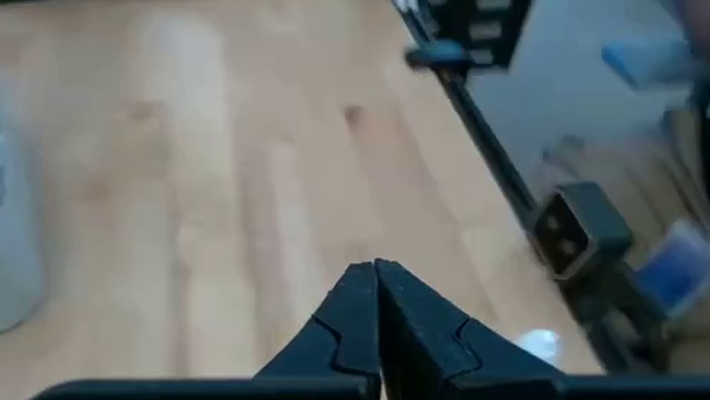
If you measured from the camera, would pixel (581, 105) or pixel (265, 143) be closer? Pixel (265, 143)
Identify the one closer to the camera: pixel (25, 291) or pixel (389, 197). Pixel (25, 291)
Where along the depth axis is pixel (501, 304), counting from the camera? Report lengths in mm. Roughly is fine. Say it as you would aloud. Two hundred eighty-eight millimetres
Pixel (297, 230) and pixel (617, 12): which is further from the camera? Pixel (617, 12)
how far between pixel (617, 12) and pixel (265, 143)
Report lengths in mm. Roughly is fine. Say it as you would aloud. Two thousand one hundred forty-eight millimetres
